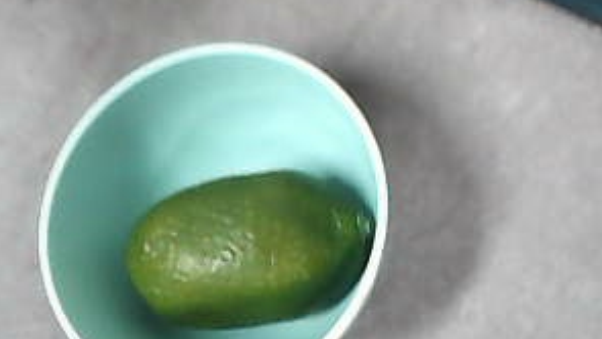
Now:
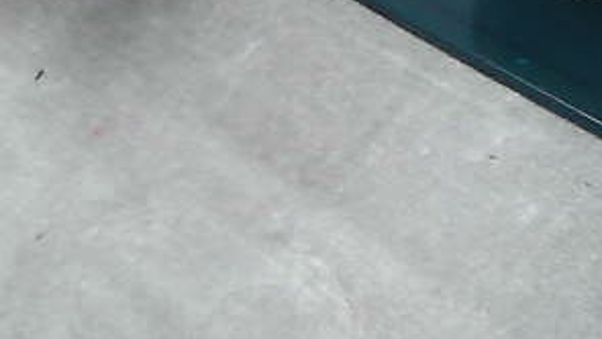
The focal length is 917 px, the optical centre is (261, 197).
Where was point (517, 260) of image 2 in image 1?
[502, 147]
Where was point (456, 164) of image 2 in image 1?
[440, 57]
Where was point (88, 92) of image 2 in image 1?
[79, 12]
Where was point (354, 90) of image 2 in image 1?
out of view
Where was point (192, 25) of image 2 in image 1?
out of view
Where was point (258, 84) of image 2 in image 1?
out of view
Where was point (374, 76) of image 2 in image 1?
out of view
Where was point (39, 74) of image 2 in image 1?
out of view
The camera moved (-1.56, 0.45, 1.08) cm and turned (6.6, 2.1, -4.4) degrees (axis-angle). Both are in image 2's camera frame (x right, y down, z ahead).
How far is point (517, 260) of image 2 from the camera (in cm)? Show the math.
Same point in image 1: (502, 147)
Lens distortion: small
Corrected for the turn = (502, 147) rotated by (-6.6, -2.1, 4.4) degrees = (466, 270)
Parallax in x = 466 - 517 = -51 px
Pixels from centre = 466 - 261 = 205 px
Depth = (focal length * move right - pixels from centre * move ahead) / parallax = (917 * (-1.56) - 205 * 1.08) / (-51) = (-1430.52 - 221.4) / (-51) = -1651.92 / (-51) = 32.4 cm
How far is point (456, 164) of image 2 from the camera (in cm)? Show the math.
Same point in image 1: (440, 57)
Lens distortion: small
Corrected for the turn = (440, 57) rotated by (-6.6, -2.1, 4.4) degrees = (410, 177)
Parallax in x = 410 - 456 = -46 px
Pixels from centre = 410 - 261 = 149 px
Depth = (focal length * move right - pixels from centre * move ahead) / parallax = (917 * (-1.56) - 149 * 1.08) / (-46) = (-1430.52 - 160.92) / (-46) = -1591.44 / (-46) = 34.6 cm
